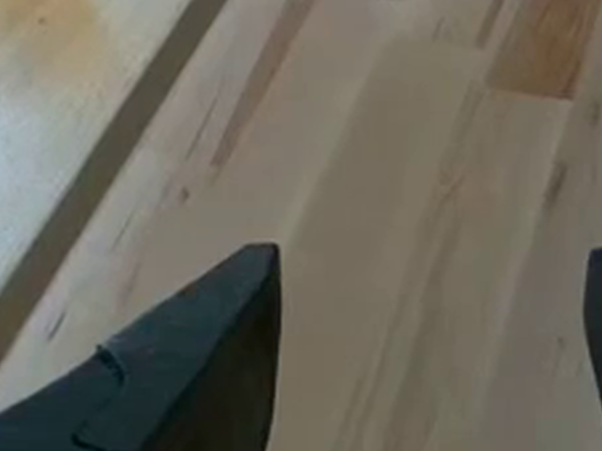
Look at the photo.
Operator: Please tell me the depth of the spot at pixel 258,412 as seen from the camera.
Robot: about 9.3 cm
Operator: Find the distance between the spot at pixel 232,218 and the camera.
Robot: about 35.9 cm
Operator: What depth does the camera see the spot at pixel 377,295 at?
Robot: about 32.4 cm
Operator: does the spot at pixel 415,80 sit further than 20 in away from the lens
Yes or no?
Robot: no
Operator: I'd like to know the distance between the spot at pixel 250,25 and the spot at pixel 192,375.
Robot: about 36.4 cm
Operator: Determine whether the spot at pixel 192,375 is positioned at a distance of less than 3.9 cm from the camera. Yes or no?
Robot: no
